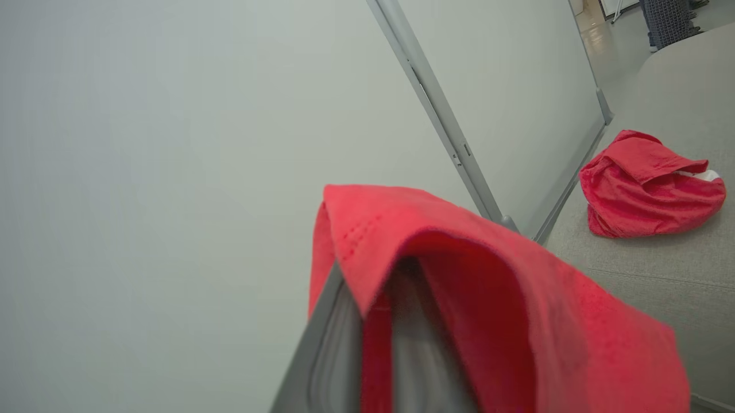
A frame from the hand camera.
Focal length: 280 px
depth at the surface at (675, 76): 69.2 cm
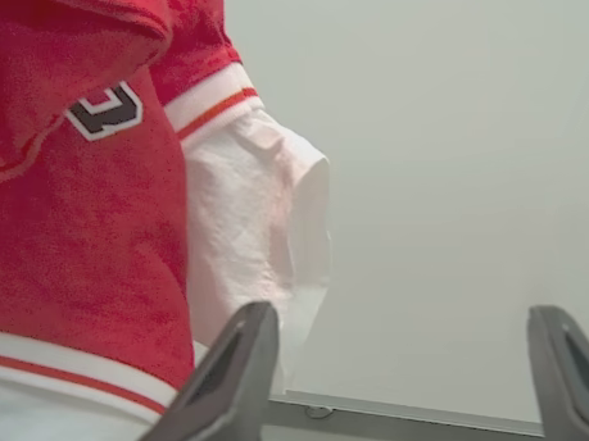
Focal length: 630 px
depth at the surface at (430, 210): 63.9 cm
